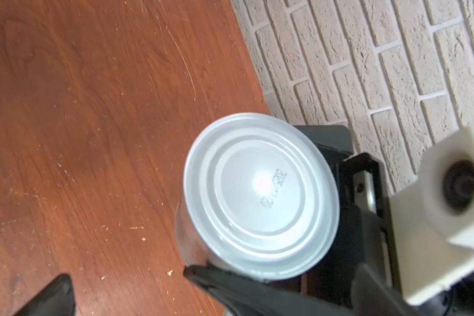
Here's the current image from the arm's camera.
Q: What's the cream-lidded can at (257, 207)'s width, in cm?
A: 7.6 cm.
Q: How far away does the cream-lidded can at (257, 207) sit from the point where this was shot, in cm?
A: 13.1 cm.
